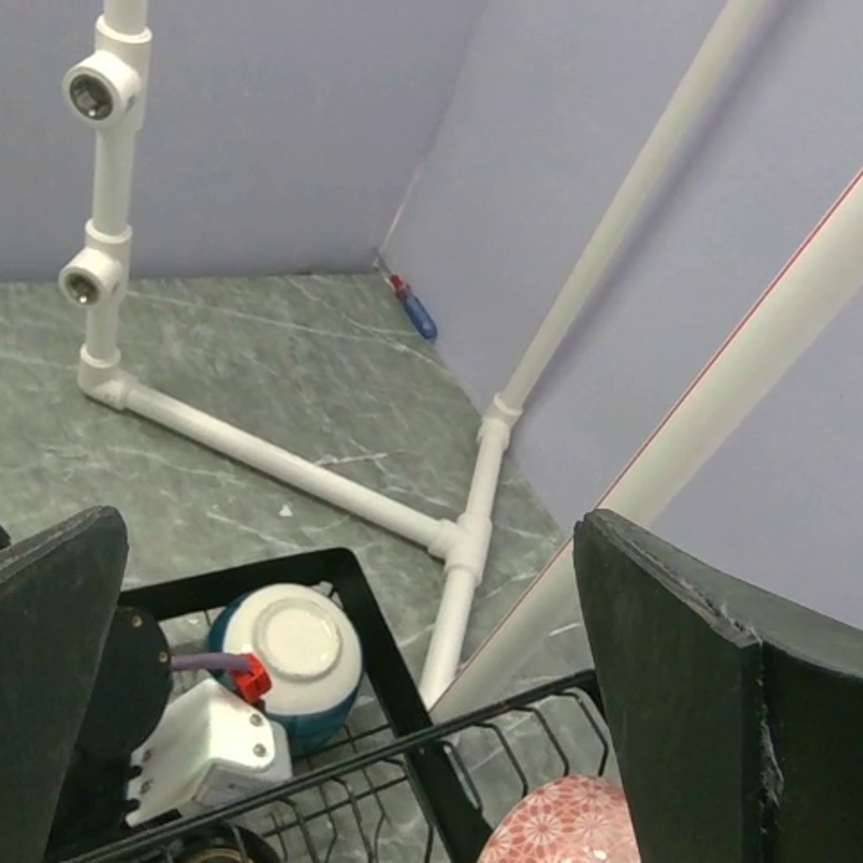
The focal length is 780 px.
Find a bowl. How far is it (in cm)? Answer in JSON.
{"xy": [283, 624], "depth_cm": 50.9}
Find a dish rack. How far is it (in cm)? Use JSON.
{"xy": [410, 786], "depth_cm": 54.6}
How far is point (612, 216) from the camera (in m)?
0.668
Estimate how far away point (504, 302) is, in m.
0.835
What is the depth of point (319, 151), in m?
0.854
